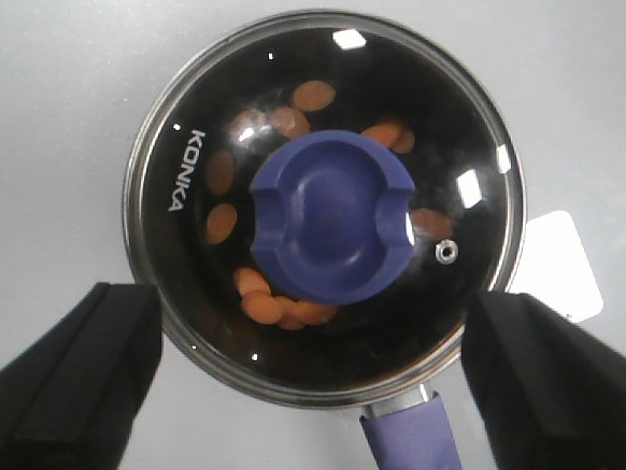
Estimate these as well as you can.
The spot at pixel (x=342, y=241) and the spot at pixel (x=621, y=218) differ in depth, and the closer of them is the spot at pixel (x=342, y=241).
Between the spot at pixel (x=4, y=29) and the spot at pixel (x=290, y=259), the one more in the foreground is the spot at pixel (x=290, y=259).
The distance between the lens and the spot at pixel (x=395, y=208) is 18 centimetres.
In camera coordinates, the spot at pixel (x=363, y=467) has a depth of 33 centimetres.
Along the camera's viewing axis, the spot at pixel (x=96, y=368) is 8 centimetres out.
The direct distance between the spot at pixel (x=395, y=208) and the spot at pixel (x=342, y=241) works out to 2 centimetres.
